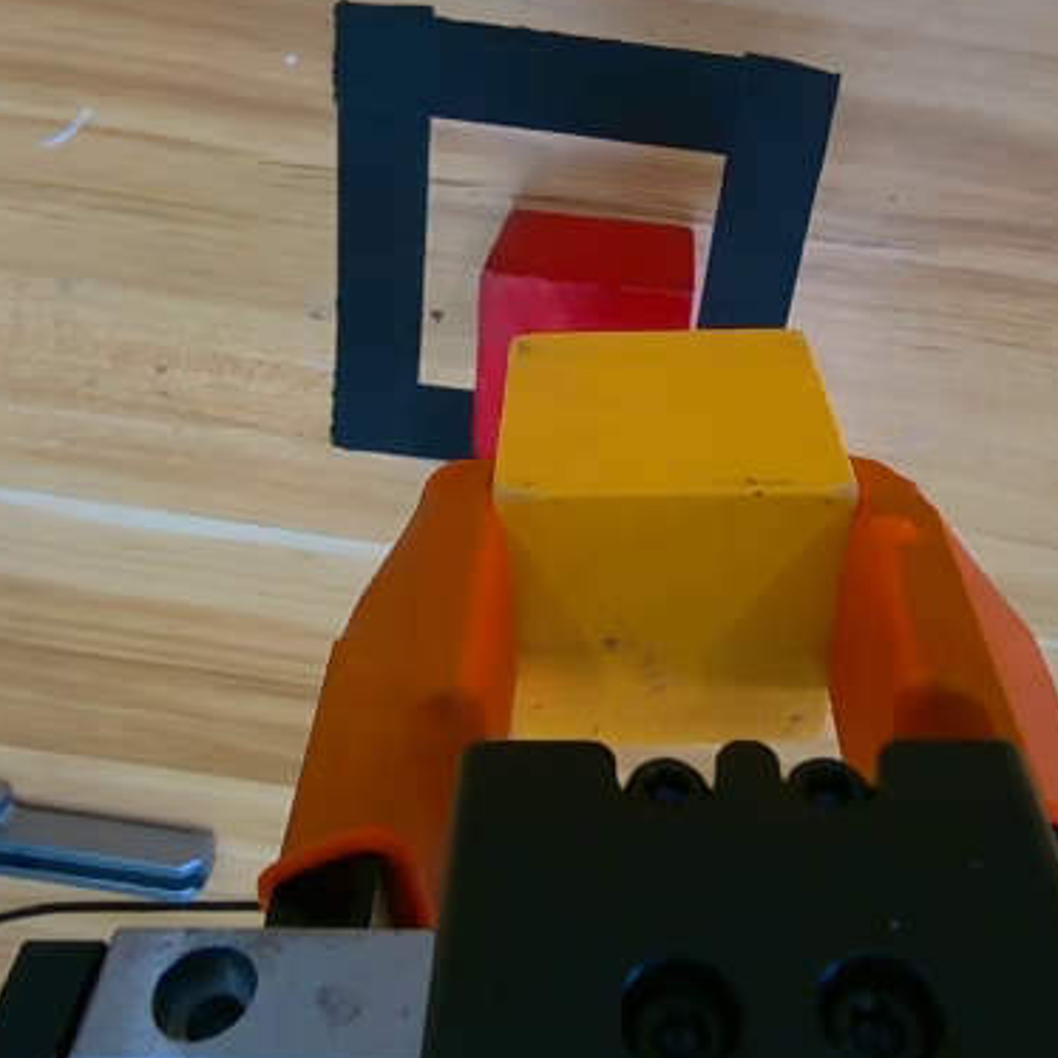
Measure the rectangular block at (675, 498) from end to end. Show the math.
True span ≈ 5.4 cm
Edge pixels: (671, 334), (683, 739)
Apparent span = √((683 - 671)² + (739 - 334)²) = 405 px
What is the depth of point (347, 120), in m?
0.234
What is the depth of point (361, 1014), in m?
0.074
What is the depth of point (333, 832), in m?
0.089
